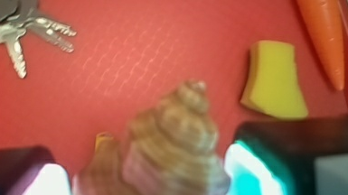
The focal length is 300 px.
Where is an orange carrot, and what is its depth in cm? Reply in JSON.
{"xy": [322, 17], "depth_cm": 22.8}
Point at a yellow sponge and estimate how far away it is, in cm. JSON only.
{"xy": [275, 80], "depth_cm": 21.0}
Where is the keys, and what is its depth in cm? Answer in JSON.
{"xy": [9, 20], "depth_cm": 22.6}
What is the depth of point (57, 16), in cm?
23.5
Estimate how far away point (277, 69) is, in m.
0.21
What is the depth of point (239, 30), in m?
0.24
